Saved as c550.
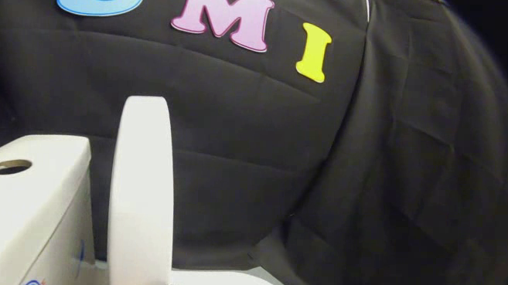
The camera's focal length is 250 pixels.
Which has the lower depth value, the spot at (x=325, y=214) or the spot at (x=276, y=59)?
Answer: spot at (x=276, y=59)
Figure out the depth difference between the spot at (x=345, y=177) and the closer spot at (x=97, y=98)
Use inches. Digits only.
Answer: 19.1
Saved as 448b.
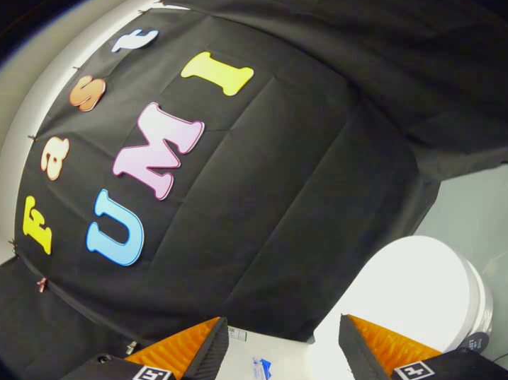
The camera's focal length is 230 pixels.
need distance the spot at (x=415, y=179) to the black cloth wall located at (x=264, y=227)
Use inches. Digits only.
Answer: 29.2
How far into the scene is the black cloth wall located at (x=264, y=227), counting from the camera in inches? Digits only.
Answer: 34.2
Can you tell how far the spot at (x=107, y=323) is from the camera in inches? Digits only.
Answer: 35.4
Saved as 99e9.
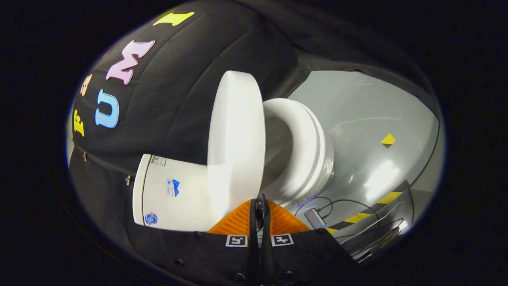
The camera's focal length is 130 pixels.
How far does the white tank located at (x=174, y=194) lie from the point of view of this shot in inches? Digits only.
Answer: 13.4
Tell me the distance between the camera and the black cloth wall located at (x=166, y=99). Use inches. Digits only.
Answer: 22.8
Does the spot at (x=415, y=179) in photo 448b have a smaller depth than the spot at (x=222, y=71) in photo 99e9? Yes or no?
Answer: No
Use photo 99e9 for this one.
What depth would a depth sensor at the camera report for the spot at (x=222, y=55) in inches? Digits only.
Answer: 20.6
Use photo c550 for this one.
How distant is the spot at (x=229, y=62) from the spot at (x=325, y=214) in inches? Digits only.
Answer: 33.9
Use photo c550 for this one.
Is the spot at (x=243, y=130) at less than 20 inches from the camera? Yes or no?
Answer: No
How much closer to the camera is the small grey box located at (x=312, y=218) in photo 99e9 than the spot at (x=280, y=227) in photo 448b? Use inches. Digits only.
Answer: 16.1
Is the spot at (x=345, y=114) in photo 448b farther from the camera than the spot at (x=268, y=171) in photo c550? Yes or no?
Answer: No
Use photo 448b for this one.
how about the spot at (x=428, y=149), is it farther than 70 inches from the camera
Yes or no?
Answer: No
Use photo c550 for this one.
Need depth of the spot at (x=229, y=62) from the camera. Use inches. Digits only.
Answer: 33.5
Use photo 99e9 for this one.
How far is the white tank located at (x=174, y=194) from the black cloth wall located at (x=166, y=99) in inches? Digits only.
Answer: 24.4
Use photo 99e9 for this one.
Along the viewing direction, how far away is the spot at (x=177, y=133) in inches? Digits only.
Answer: 30.6
